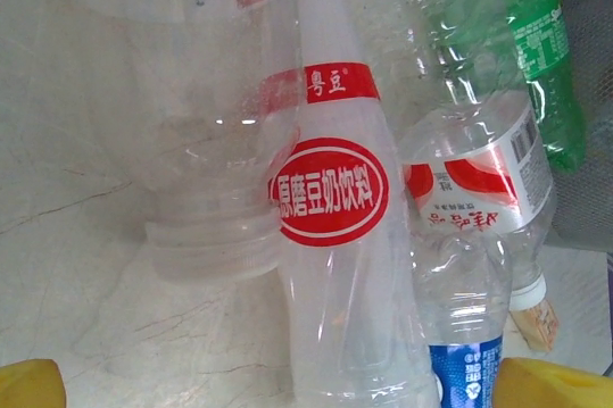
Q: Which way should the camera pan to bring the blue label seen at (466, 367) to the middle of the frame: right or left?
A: right
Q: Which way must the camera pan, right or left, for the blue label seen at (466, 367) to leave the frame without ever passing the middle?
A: left
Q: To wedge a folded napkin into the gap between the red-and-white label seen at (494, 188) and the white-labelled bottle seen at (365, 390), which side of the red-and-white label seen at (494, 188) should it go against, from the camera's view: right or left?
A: left
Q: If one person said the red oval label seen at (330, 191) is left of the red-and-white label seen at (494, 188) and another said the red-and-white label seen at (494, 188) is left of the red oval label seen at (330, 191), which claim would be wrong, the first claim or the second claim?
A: the second claim
